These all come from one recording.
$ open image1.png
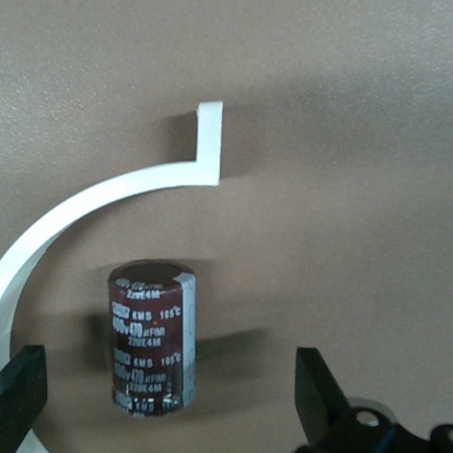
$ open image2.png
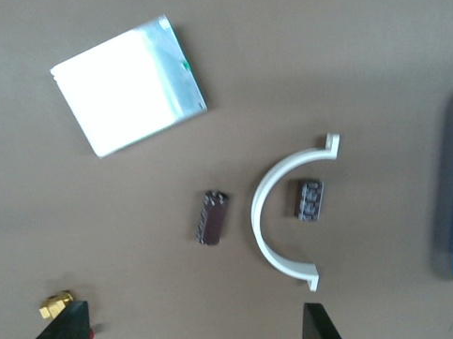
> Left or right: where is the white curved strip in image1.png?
left
